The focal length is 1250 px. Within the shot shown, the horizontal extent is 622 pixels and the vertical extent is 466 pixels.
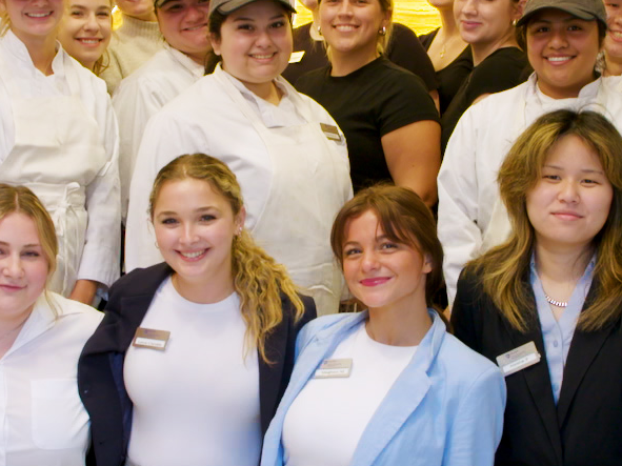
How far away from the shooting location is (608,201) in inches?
95.0

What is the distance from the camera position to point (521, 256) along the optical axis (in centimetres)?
248

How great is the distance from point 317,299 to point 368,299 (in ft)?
1.84

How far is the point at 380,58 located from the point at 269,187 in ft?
2.05

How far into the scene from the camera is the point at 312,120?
2.99 meters

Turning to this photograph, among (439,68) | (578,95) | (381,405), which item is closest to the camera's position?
(381,405)

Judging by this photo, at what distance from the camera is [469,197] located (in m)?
2.86

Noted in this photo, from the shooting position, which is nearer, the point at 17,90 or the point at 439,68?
the point at 17,90

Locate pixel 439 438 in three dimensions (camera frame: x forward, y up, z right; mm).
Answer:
(2337, -383, 240)

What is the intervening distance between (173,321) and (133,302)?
0.31ft

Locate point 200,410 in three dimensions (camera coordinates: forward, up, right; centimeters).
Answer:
(249, -35, -22)

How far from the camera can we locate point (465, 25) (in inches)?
132

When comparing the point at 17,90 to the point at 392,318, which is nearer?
the point at 392,318

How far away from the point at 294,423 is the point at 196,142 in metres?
0.80

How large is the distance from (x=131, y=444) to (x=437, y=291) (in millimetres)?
747

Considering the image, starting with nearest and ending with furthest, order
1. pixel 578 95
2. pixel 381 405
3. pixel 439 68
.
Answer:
pixel 381 405
pixel 578 95
pixel 439 68

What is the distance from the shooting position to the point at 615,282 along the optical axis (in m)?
2.38

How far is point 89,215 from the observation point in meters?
3.12

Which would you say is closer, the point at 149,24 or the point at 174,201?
the point at 174,201

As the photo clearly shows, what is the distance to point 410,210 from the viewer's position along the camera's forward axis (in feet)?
7.78

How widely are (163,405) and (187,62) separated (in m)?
1.21

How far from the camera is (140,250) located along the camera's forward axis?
115 inches

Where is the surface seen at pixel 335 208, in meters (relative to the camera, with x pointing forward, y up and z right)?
(2.93, 0.06, 0.06)
